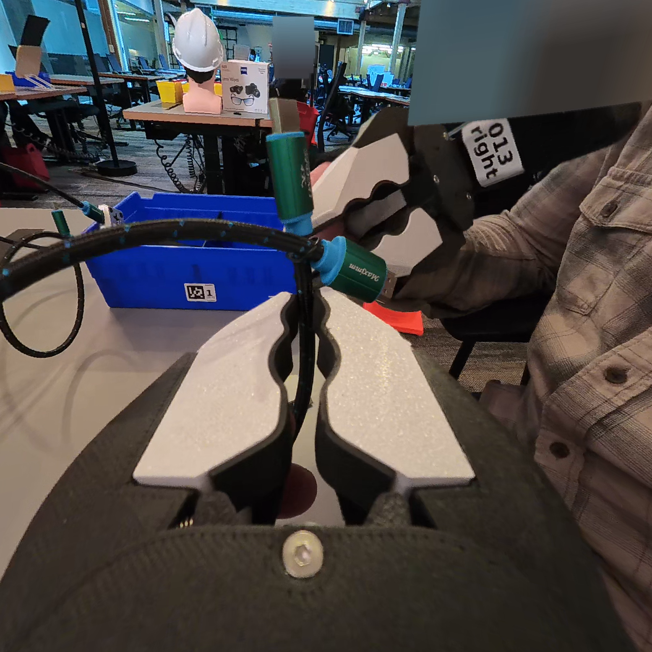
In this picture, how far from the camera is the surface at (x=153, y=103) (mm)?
Looks like 1831 mm.
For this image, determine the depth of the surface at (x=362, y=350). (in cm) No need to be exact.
9 cm or so.
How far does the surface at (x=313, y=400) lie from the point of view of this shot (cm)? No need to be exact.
Approximately 37 cm.
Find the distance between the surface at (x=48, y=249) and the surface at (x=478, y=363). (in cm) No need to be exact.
Roughly 164 cm.
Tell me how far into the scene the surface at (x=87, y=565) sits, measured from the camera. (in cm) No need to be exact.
That's 5 cm.
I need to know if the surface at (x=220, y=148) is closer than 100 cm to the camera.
nope
